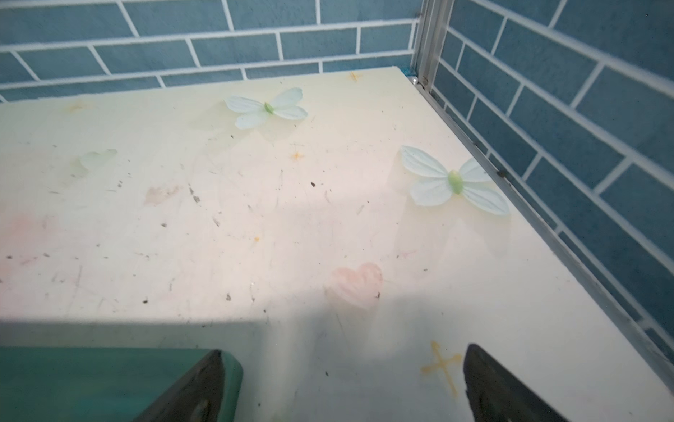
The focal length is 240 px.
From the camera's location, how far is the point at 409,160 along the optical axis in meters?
0.256

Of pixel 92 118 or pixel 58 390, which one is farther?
pixel 92 118

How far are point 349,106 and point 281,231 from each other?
0.203 meters

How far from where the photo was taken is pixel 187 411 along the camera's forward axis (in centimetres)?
7.2

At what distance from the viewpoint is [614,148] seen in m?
0.203

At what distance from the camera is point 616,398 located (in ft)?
0.429

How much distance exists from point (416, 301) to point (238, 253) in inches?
5.23

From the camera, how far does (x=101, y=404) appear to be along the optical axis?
0.108m

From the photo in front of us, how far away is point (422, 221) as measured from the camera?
20.6 cm

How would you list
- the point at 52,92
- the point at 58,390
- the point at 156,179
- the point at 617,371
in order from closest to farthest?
1. the point at 58,390
2. the point at 617,371
3. the point at 156,179
4. the point at 52,92

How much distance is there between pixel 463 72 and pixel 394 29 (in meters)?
0.132

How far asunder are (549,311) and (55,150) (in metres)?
0.474

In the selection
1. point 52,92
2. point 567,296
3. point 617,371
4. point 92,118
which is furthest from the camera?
point 52,92

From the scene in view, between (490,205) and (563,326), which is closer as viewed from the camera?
(563,326)

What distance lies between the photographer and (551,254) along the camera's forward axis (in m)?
0.188

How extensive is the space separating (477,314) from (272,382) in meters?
0.133

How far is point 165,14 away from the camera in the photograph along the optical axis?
32.3cm

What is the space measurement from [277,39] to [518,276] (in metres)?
0.411

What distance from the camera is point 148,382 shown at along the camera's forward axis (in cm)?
11.3

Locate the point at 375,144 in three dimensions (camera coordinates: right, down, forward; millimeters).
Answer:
(43, -70, 273)

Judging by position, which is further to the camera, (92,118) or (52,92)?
(52,92)

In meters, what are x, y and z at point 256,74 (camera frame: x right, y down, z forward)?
(-0.131, -0.206, 0.394)

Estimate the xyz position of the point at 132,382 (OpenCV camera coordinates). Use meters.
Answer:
(-0.098, 0.076, 0.113)
